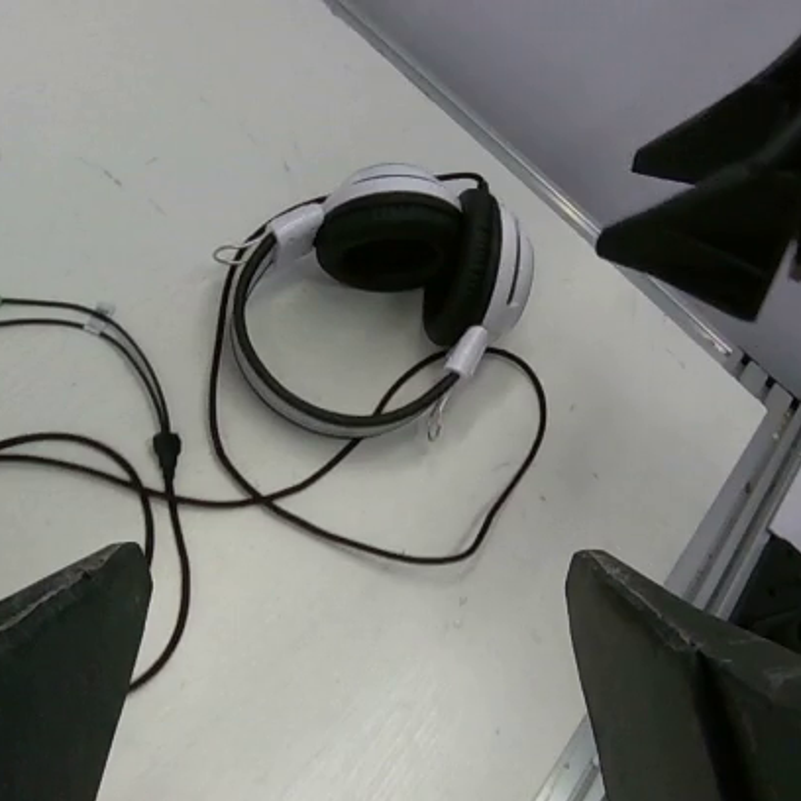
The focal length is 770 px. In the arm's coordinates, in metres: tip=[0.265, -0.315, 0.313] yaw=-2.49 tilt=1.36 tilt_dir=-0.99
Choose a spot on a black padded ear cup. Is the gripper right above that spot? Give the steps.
Black padded ear cup: pixel (456, 303)
Where the gripper would land: (182, 750)
Offset right in the picture ≈ 0.128 m
Offset up in the picture ≈ 0.266 m
Picture right, in the arm's axes = (cos(yaw), sin(yaw)) = (cos(-2.49), sin(-2.49)) = (-0.795, -0.606)
Picture up, in the arm's axes = (-sin(yaw), cos(yaw)) = (0.606, -0.795)
Move = offset right × picture right + offset up × picture up = 0.128 × (-0.795, -0.606) + 0.266 × (0.606, -0.795) = (0.059, -0.289) m
Goal = tip + move = (0.265, -0.315) + (0.059, -0.289) = (0.324, -0.604) m
Length of the move = √(0.059² + (-0.289)²) = 0.295 m
Lined up (within 0.02 m)? 0.295 ≥ 0.02, so no
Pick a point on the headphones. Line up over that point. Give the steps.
Headphones: pixel (393, 230)
Where the gripper would land: (182, 750)
Offset right in the picture ≈ 0.081 m
Offset up in the picture ≈ 0.298 m
Picture right, in the arm's axes = (cos(yaw), sin(yaw)) = (cos(-2.49), sin(-2.49)) = (-0.795, -0.606)
Picture up, in the arm's axes = (-sin(yaw), cos(yaw)) = (0.606, -0.795)
Move = offset right × picture right + offset up × picture up = 0.081 × (-0.795, -0.606) + 0.298 × (0.606, -0.795) = (0.116, -0.286) m
Goal = tip + move = (0.265, -0.315) + (0.116, -0.286) = (0.381, -0.601) m
Length of the move = √(0.116² + (-0.286)²) = 0.309 m
Lined up to begin with (within 0.02 m)? 0.309 ≥ 0.02, so no
